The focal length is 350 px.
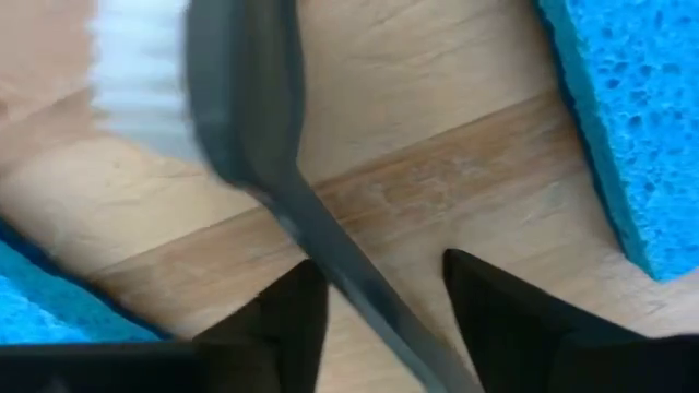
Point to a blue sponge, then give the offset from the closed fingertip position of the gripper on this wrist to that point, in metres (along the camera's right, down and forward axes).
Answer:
(632, 109), offset (0.055, -0.040, -0.028)

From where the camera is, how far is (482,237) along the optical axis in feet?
0.36

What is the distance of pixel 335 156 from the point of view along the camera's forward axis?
0.10m

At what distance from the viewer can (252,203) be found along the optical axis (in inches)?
4.19

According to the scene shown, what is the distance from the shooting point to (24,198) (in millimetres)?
112

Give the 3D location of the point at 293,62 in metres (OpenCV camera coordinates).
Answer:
(-0.014, -0.034, 0.086)

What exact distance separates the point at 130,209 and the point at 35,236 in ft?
0.13

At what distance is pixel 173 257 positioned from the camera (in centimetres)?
11.5

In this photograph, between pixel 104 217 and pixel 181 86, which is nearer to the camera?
pixel 181 86

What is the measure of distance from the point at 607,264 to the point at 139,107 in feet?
0.47

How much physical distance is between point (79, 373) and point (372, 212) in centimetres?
8.1

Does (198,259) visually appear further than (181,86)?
Yes

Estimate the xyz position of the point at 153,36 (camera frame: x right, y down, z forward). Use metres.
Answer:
(-0.048, -0.039, 0.084)

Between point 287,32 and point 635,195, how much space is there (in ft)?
0.32

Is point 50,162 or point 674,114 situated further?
point 50,162

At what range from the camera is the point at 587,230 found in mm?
106

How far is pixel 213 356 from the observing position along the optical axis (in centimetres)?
3.8

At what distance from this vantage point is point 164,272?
117 millimetres
